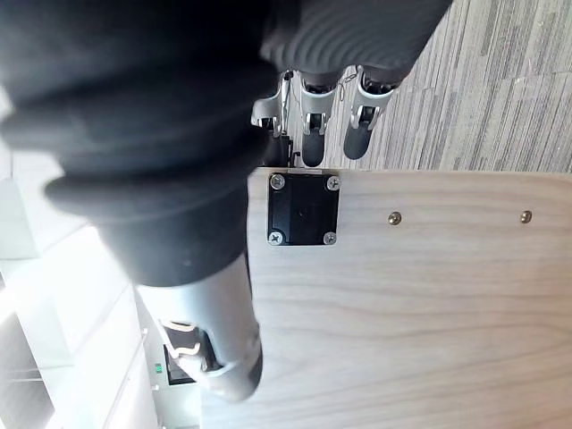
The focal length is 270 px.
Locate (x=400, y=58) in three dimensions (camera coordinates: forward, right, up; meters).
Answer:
(0.071, 0.032, 0.044)

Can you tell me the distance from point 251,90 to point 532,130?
3.451 ft

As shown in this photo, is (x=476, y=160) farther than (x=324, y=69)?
Yes

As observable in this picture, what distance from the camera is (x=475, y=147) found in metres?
0.911

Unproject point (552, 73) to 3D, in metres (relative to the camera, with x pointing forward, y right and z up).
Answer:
(0.696, 0.727, 0.402)

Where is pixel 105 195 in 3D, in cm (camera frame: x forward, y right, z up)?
(5.1, -3.3, 0.6)

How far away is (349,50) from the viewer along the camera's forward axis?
0.201 ft

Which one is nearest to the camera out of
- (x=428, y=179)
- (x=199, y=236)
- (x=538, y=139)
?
(x=199, y=236)

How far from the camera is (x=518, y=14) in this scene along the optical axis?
734mm

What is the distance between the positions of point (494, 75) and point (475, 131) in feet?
0.553

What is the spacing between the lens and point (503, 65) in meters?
0.794

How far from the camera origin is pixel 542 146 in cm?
77.9

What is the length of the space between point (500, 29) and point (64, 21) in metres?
1.147

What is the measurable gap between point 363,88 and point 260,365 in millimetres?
137

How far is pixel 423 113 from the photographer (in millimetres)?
930

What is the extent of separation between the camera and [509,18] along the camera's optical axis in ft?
2.475

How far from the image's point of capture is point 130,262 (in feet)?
0.205

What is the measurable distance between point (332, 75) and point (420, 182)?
0.326 feet

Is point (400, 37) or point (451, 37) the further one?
point (451, 37)

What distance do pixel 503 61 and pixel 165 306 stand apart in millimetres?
1126

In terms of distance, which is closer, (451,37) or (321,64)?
(321,64)

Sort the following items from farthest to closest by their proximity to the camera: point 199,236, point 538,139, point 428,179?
1. point 538,139
2. point 428,179
3. point 199,236

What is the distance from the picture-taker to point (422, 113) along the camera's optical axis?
93.2 cm
